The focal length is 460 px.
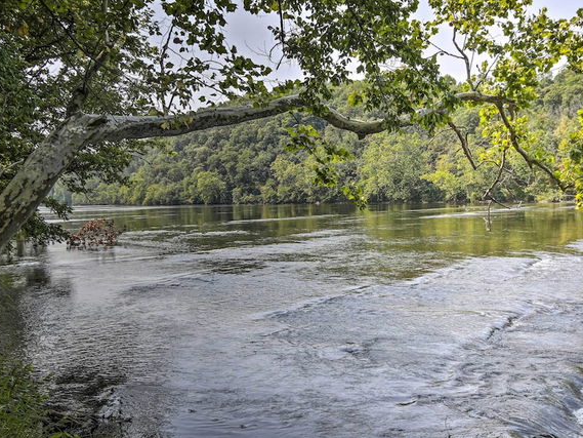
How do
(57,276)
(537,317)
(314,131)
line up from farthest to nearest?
(57,276), (537,317), (314,131)

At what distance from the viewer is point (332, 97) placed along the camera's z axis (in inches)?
202

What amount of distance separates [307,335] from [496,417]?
496cm

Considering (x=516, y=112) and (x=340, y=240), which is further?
(x=340, y=240)

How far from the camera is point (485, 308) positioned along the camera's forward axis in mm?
12519

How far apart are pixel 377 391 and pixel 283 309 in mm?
5971

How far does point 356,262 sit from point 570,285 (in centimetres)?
893

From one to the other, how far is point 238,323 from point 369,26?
339 inches

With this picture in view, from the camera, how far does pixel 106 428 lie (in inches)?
247

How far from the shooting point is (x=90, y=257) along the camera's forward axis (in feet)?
81.2

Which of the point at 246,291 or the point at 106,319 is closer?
the point at 106,319

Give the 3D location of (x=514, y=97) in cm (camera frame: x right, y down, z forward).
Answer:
(294, -159, 601)

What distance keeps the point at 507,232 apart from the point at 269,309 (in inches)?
938

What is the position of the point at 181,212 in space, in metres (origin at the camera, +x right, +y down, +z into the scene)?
(-17.76, -1.00, 75.68)

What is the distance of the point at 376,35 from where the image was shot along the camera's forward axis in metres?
5.19

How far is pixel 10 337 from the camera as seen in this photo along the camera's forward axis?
10.5 meters

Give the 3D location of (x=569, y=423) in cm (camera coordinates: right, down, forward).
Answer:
(379, 278, 619)

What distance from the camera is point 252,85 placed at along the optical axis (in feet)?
15.5

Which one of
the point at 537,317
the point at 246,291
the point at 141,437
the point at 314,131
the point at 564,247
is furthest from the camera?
the point at 564,247

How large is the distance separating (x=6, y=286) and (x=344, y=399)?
14.5 m

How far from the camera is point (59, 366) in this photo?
28.6 ft

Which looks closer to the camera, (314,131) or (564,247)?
(314,131)

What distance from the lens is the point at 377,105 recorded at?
5.64 meters
